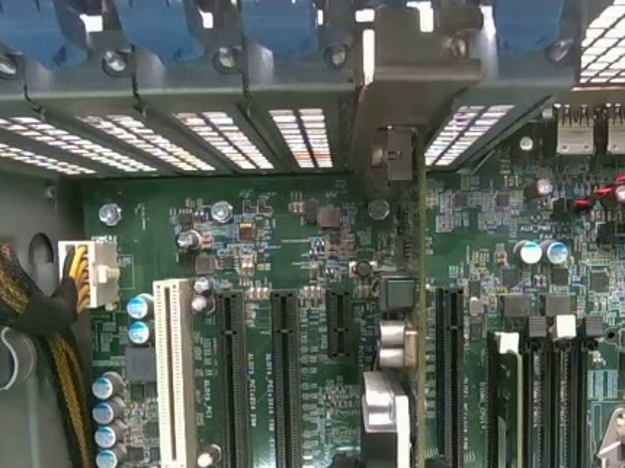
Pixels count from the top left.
In the comparison between the surface at (351, 287) and the surface at (465, 15), the closer to the camera is the surface at (465, 15).
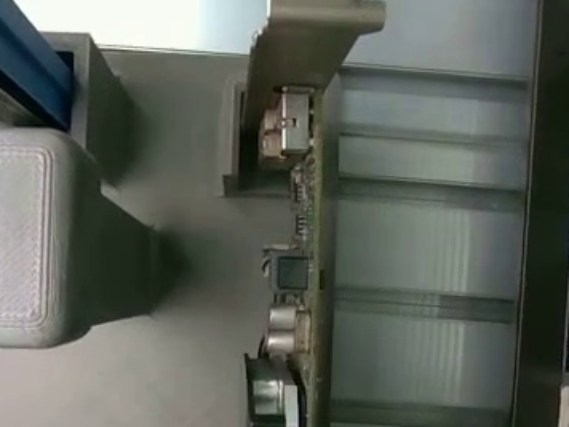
In the comparison between the surface at (566, 371) and the gpu at (307, 261), the closer to the camera is the gpu at (307, 261).
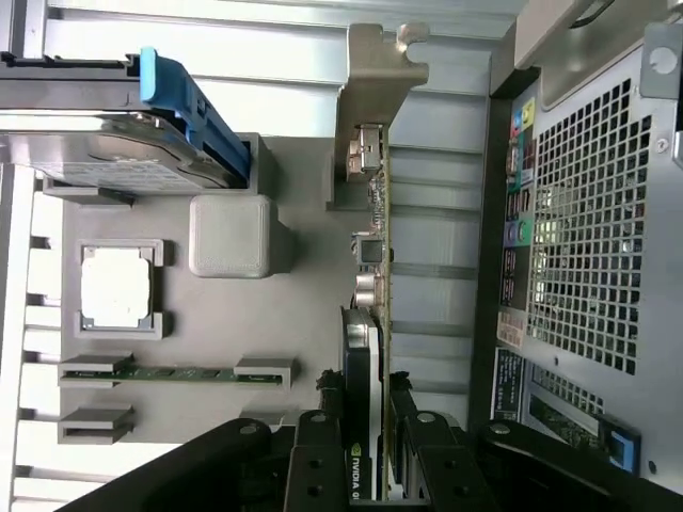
In the comparison between the memory stick at (176, 372) and the computer case at (598, 213), the closer to the camera is the computer case.
